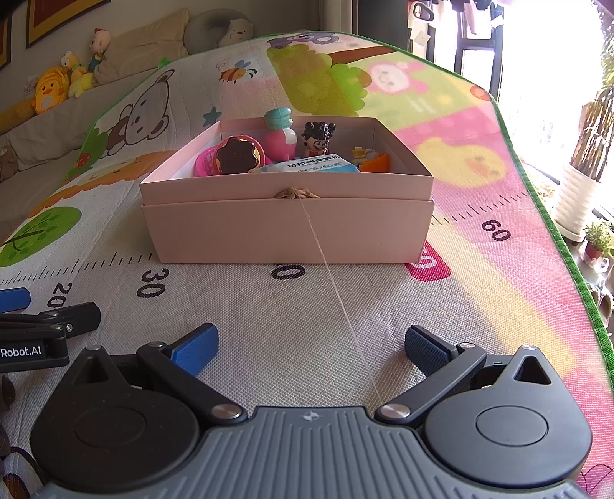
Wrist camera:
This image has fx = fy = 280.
3D distance between the surface at 250,168 and the surface at 185,128	39.2cm
distance camera to the surface at 256,394	12.9cm
depth of the surface at 95,291	18.1cm
depth reading for the surface at 408,41	90.9cm
